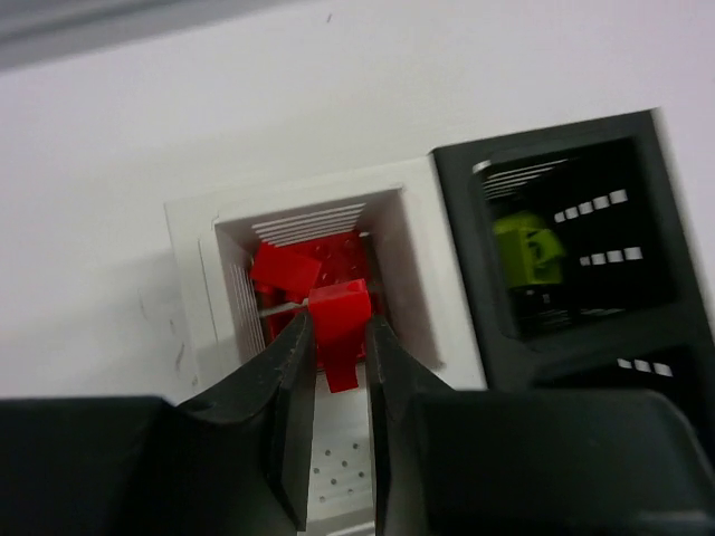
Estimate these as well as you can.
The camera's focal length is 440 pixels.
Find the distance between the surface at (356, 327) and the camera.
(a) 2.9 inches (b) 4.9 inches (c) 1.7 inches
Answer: (b)
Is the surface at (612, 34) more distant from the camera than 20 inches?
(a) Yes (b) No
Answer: (b)
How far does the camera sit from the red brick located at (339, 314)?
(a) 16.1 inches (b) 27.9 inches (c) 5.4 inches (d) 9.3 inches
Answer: (c)
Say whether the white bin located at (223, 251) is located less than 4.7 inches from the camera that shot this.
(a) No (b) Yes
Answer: (a)
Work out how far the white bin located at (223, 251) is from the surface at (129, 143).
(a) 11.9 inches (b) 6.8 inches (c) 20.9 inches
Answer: (b)
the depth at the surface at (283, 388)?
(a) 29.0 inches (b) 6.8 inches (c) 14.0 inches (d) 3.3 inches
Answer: (d)
